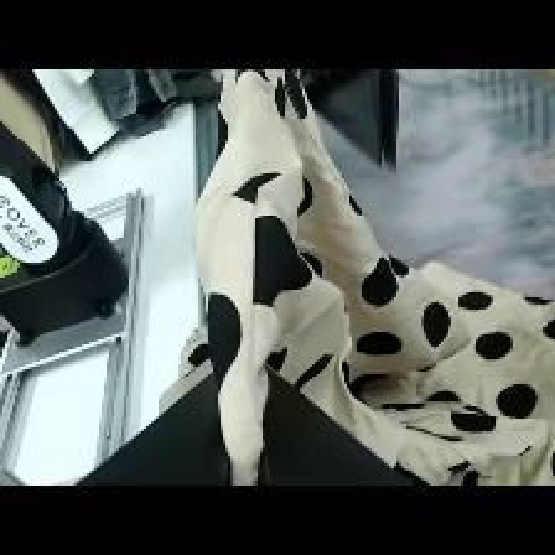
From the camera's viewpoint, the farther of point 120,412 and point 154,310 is point 154,310.
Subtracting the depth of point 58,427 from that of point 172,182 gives two hundred eighty-six millimetres.
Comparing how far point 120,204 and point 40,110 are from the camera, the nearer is point 120,204.
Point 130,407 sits five hundred forty-six millimetres from the camera.
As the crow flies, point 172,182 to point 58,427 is four hundred twenty-seven millimetres.
